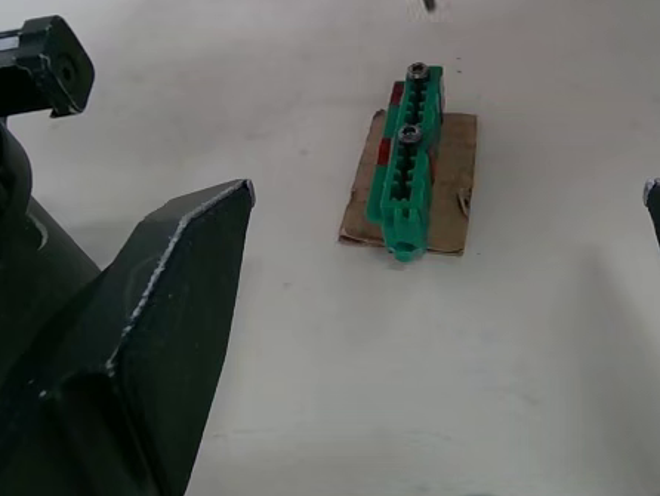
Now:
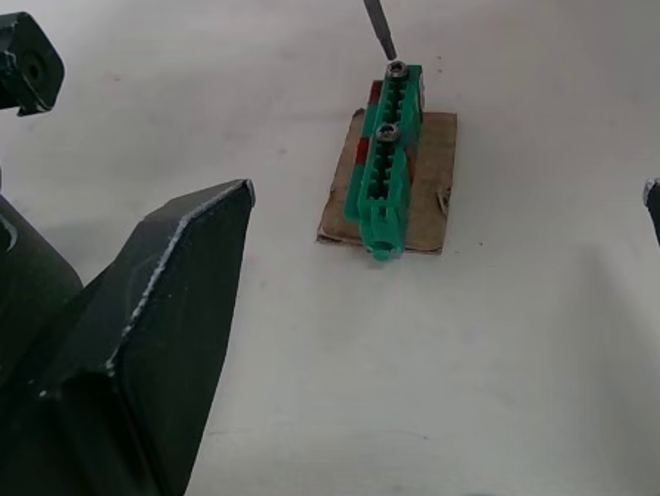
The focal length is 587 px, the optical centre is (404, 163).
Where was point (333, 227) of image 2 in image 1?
[355, 227]
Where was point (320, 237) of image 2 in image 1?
[341, 238]
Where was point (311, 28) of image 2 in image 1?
[330, 29]
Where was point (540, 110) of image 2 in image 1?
[560, 111]
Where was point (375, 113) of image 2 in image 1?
[396, 114]
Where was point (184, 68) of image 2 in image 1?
[205, 68]
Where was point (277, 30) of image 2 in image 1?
[297, 30]
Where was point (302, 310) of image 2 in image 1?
[324, 310]
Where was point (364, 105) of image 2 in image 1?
[385, 106]
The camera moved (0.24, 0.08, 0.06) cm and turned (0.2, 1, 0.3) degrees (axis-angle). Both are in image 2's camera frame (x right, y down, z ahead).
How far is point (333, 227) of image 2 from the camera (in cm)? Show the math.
Same point in image 1: (355, 227)
Lens distortion: small
Corrected for the turn = (355, 227) rotated by (-0.2, -1, -0.3) degrees = (345, 229)
Shift in x = 345 - 333 = 12 px
Pixels from centre = 345 - 404 = -59 px
Depth = (focal length * move right - pixels from centre * move ahead) / shift = (587 * 0.24 - (-59) * 0.06) / 12 = (140.88 - (-3.54)) / 12 = 144.42 / 12 = 12.0 cm
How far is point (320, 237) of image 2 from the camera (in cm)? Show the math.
Same point in image 1: (341, 238)
Lens distortion: small
Corrected for the turn = (341, 238) rotated by (-0.2, -1, -0.3) degrees = (331, 241)
Shift in x = 331 - 320 = 11 px
Pixels from centre = 331 - 404 = -73 px
Depth = (focal length * move right - pixels from centre * move ahead) / shift = (587 * 0.24 - (-73) * 0.06) / 11 = (140.88 - (-4.38)) / 11 = 145.26 / 11 = 13.2 cm
